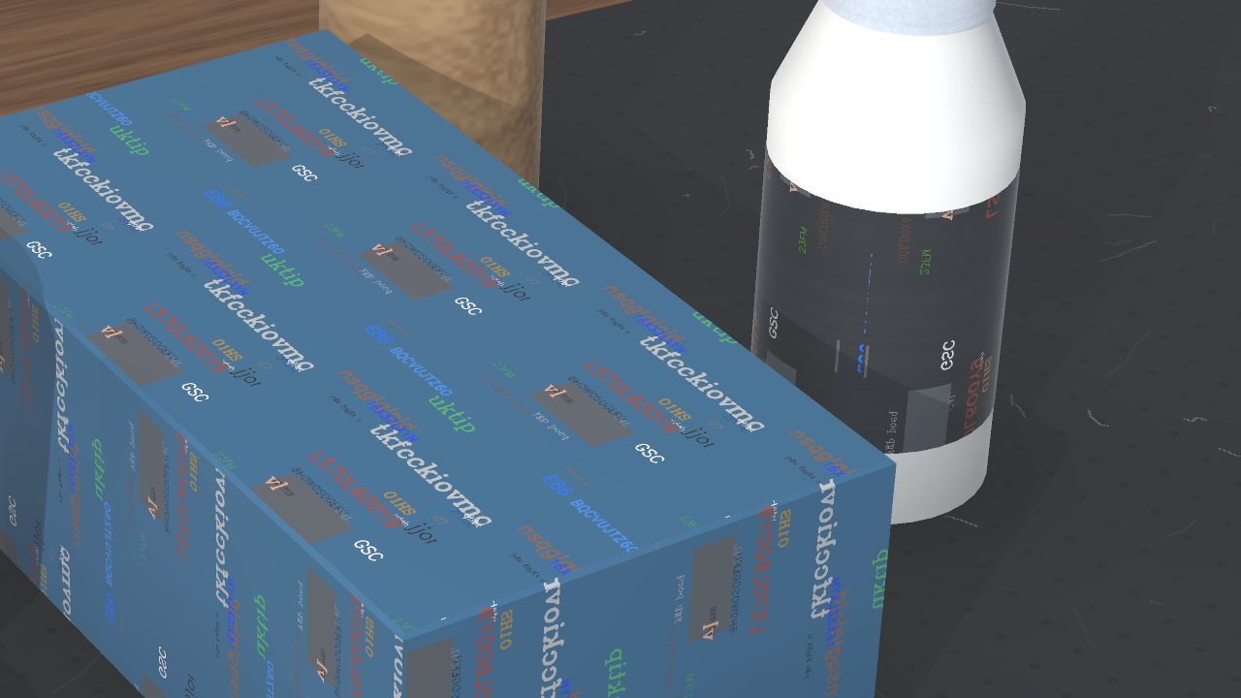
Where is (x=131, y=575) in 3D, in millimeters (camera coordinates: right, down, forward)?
(-79, 37, 678)

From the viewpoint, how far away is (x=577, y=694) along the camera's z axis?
2.073 ft

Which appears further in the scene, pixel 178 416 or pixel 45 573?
pixel 45 573

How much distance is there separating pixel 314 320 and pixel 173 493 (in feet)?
0.131

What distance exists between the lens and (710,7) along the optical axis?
0.910 meters

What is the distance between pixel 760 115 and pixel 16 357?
0.223m

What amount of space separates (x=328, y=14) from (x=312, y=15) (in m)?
1.977

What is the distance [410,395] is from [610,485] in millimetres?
39

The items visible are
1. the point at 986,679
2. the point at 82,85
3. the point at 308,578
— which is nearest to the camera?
the point at 308,578

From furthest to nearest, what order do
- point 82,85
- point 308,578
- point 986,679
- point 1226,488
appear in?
1. point 82,85
2. point 1226,488
3. point 986,679
4. point 308,578

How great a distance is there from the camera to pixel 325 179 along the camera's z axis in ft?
2.350

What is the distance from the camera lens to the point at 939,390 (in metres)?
0.730

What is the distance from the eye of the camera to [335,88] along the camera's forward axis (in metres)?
0.744

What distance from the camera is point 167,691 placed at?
679 millimetres

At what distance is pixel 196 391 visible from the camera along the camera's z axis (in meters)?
0.657

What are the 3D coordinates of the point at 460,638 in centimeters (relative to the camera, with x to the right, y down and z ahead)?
(-2.3, 4.2, 61.1)

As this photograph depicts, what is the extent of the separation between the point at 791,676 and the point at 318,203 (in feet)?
0.393

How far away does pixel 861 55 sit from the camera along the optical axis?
2.305 ft

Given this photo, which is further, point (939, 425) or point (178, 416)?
point (939, 425)

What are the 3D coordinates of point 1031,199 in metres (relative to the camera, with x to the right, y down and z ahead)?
(0.082, -0.030, 0.844)

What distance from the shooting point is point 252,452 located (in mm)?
643

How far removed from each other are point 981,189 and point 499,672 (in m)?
0.143

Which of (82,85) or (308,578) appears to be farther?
(82,85)
